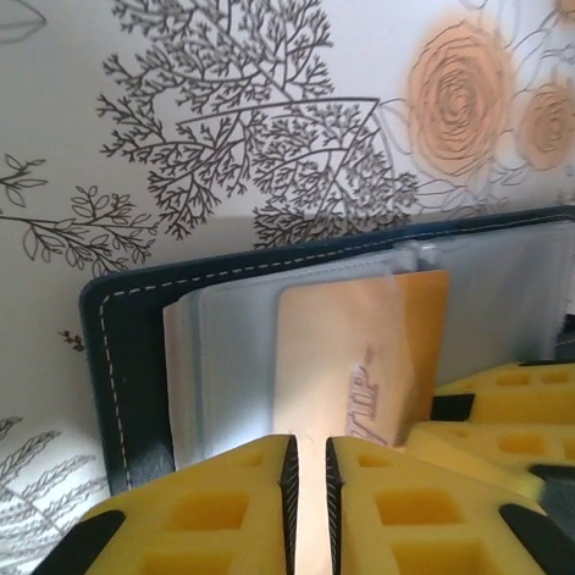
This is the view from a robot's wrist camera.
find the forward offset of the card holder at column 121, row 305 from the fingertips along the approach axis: 1.2 centimetres
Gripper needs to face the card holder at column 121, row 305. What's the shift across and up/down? Left 3.7 centimetres / up 2.7 centimetres
